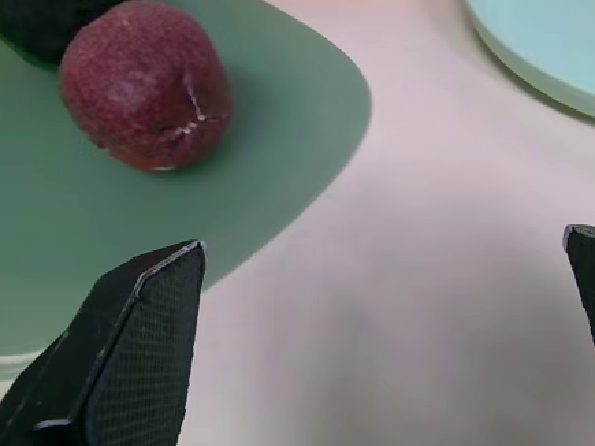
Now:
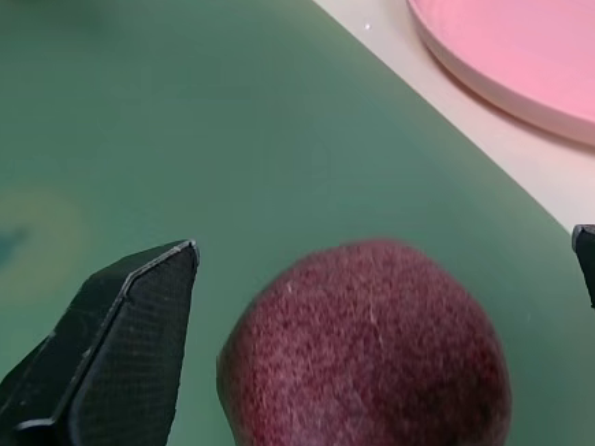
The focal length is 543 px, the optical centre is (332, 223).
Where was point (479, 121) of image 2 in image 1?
out of view
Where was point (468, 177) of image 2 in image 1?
[252, 17]
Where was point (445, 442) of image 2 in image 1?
[180, 69]
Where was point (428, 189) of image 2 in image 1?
[224, 28]
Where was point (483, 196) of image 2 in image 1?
[262, 26]
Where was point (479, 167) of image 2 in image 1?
[259, 11]
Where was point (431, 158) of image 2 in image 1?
[226, 11]
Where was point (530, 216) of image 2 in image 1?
[292, 31]
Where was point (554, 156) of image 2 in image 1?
out of view
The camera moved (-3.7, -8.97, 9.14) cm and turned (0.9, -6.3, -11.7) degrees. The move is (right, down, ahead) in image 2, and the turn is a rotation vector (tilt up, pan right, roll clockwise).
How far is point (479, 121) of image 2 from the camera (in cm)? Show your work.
Match in image 1: out of view, so can't triangulate
Depth ~ 21.6 cm
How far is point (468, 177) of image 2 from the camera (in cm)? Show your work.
Match in image 1: (252, 17)
Lens distortion: small
Corrected for the turn = (252, 17) rotated by (-0.9, 6.3, 11.7) degrees = (354, 22)
Shift in y = 22 - 177 = -155 px
Pixels from centre = 22 - 223 = -201 px
Depth = (focal length * move down - pixels from centre * move ahead) / shift = (543 * (-8.97) - (-201) * 9.14) / (-155) = (-4870.71 - (-1837.14)) / (-155) = -3033.57 / (-155) = 19.6 cm
